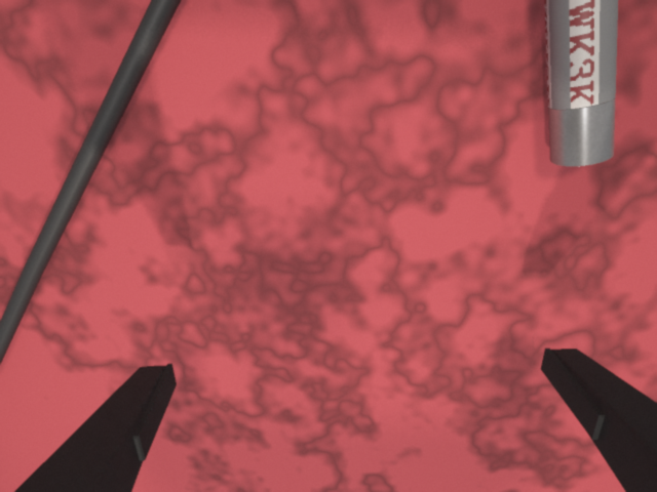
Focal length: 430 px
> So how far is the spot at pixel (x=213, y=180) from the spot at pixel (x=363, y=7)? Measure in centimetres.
My estimate is 6.3 cm.
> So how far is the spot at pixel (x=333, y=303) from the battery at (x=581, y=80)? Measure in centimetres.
My estimate is 9.3 cm.
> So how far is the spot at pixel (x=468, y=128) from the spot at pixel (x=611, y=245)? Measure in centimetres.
My estimate is 5.8 cm.
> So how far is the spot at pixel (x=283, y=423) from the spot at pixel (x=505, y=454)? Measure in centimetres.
My estimate is 8.8 cm.
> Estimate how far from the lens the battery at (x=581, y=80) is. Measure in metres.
About 0.098 m from the camera.
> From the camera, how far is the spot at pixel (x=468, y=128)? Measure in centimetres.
I'd estimate 11.8 cm.
